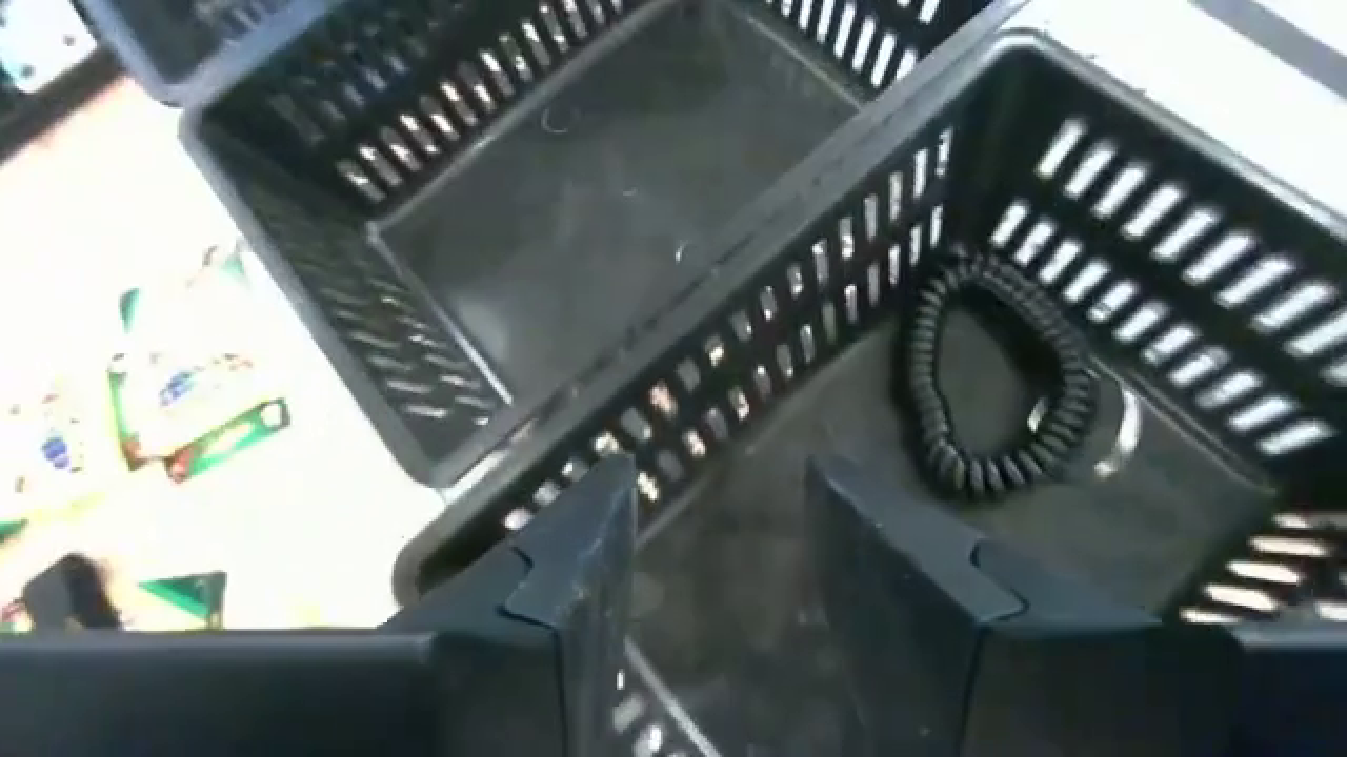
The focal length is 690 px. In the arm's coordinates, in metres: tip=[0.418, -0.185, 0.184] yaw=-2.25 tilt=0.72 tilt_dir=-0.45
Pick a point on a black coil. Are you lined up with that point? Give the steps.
Black coil: pixel (975, 280)
Where the gripper would land if it went straight down: (785, 569)
Error right in the image ≈ 0.085 m
Error up in the image ≈ 0.113 m
Image right, in the arm's axes = (cos(yaw), sin(yaw)) = (cos(-2.25), sin(-2.25)) = (-0.628, -0.778)
Image up, in the arm's axes = (-sin(yaw), cos(yaw)) = (0.778, -0.628)
Move = error right * image right + error up * image up = 0.085 * (-0.628, -0.778) + 0.113 * (0.778, -0.628) = (0.035, -0.137) m
New position = tip + move = (0.418, -0.185) + (0.035, -0.137) = (0.453, -0.322) m
Length of the move = sqrt(0.035^2 + (-0.137)^2) = 0.141 m
Lined up (within 0.02 m)? 0.141 >= 0.02, so no
